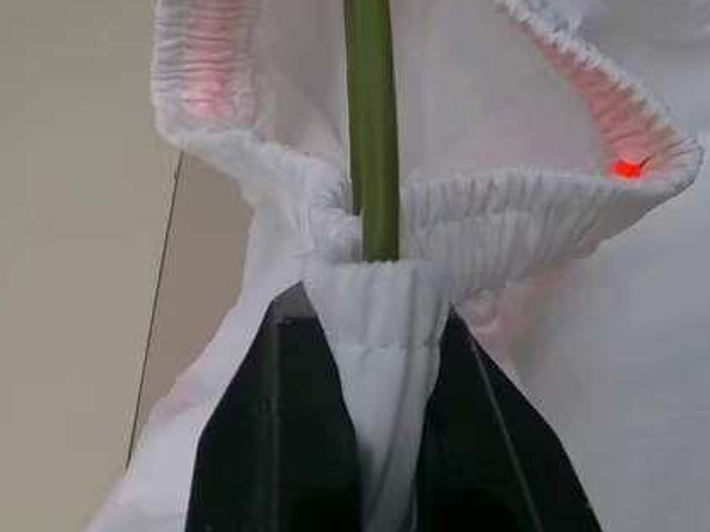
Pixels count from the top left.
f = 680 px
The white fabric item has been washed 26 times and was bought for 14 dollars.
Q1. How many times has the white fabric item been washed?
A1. 26 times

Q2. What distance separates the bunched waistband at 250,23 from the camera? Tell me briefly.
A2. Close to 12.0 centimetres.

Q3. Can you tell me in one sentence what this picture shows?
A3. White fabric with a gathered, stretchy-looking edge is held at two dark jaws, with a green rod-like strip above them and a beige surface to the left.

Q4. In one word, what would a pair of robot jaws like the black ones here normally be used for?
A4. Gripping

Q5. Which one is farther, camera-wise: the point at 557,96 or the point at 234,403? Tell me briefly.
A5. The point at 557,96 is the more distant one.

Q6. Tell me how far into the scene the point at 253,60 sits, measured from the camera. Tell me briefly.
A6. Estimated at 12.2 centimetres.

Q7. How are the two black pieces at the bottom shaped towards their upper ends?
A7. They taper, with slanted outer edges.

